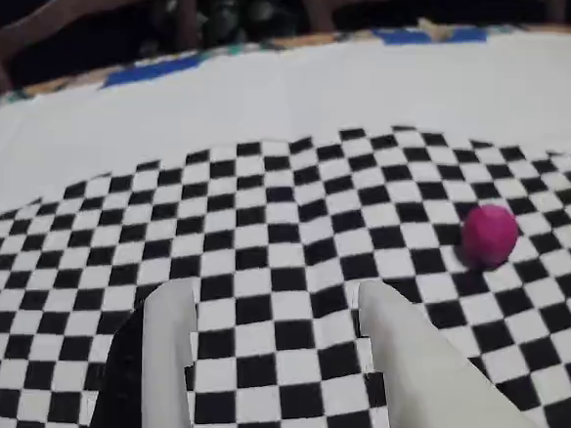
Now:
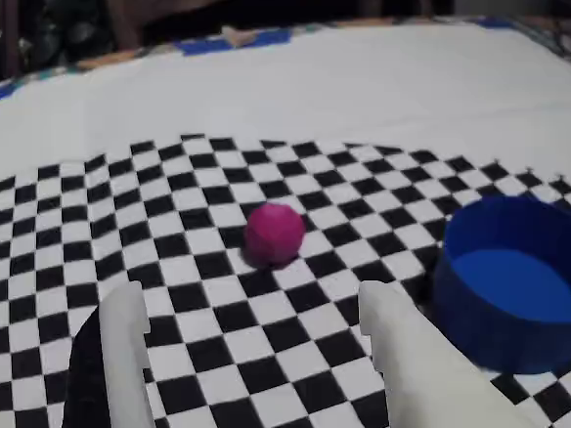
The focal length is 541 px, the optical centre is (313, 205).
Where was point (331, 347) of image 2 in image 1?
[533, 352]
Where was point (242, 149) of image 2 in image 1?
[453, 147]
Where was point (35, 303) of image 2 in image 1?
[233, 282]
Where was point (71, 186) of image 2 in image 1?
[275, 166]
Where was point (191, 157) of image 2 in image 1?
[404, 150]
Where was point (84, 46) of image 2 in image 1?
[264, 25]
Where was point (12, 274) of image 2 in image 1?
[205, 250]
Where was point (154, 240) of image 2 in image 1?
[369, 230]
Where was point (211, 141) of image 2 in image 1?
[423, 135]
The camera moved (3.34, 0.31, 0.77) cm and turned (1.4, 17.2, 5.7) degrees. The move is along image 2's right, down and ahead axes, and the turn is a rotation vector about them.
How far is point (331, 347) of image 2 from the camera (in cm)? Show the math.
In image 1: (533, 352)
Lens distortion: too large to triangulate
Depth by eye: about 25.5 cm
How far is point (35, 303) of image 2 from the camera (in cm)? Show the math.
In image 1: (233, 282)
Lens distortion: too large to triangulate
Depth by eye: about 26.4 cm
